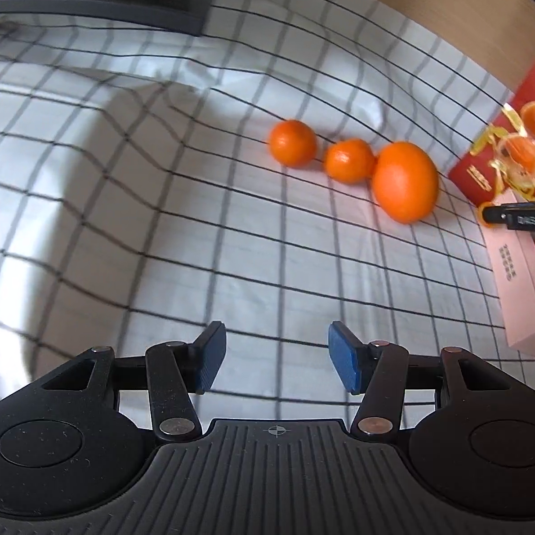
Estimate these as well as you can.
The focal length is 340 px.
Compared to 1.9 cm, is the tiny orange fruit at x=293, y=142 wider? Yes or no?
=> yes
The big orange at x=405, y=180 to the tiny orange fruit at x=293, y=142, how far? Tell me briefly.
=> I'd say 10.7 cm.
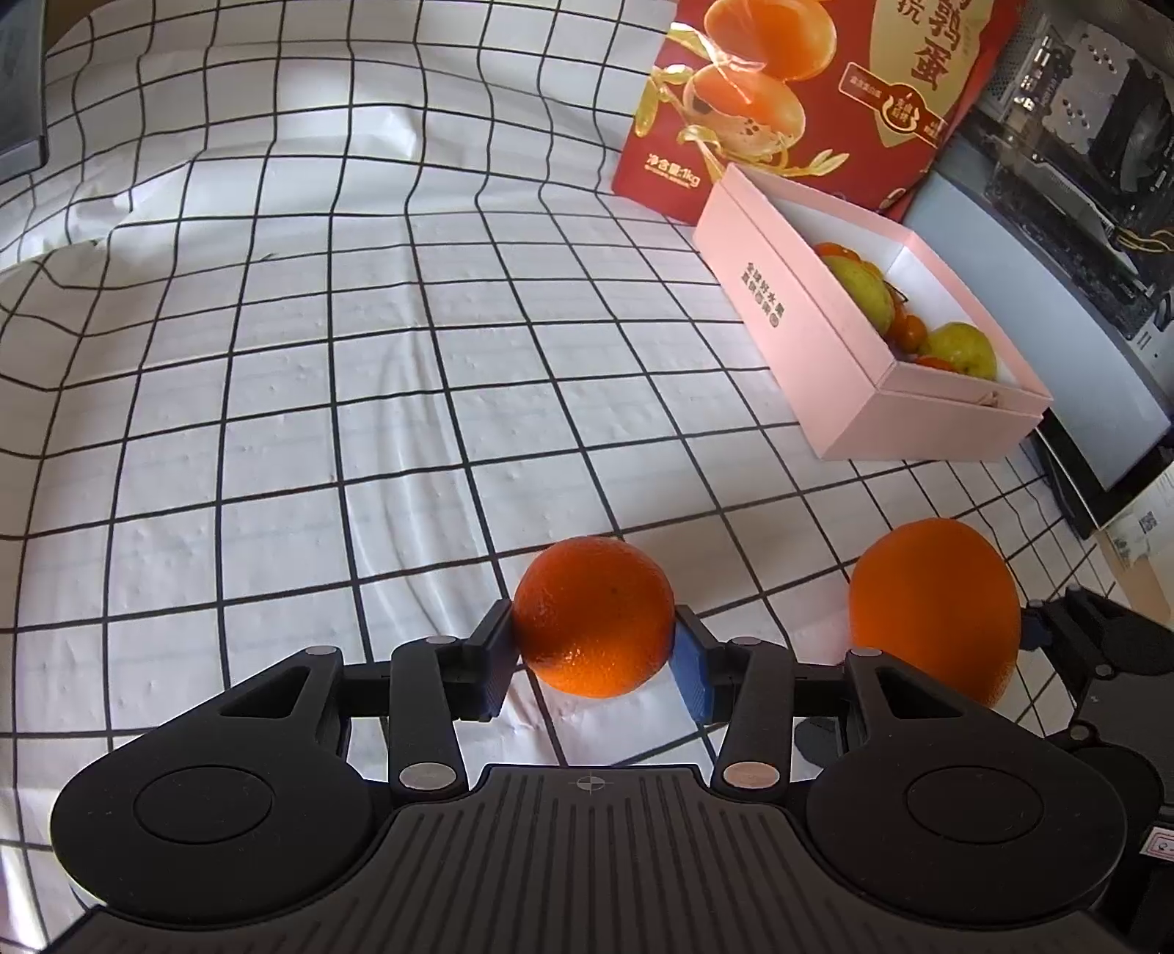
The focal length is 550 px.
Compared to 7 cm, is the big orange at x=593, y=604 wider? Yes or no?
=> no
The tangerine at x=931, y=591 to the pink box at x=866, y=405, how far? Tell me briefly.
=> I'd say 10.1 cm.
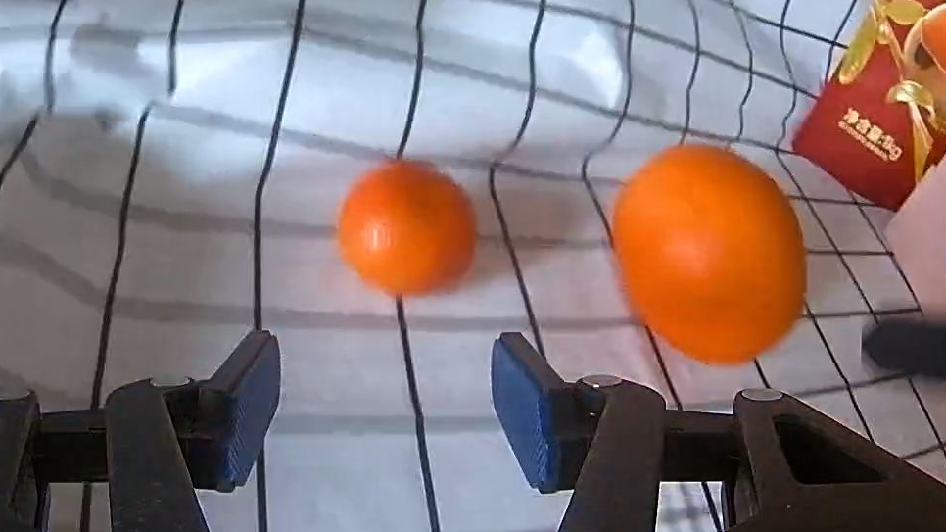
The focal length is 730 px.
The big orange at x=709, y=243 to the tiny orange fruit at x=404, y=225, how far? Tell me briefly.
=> I'd say 10.0 cm.
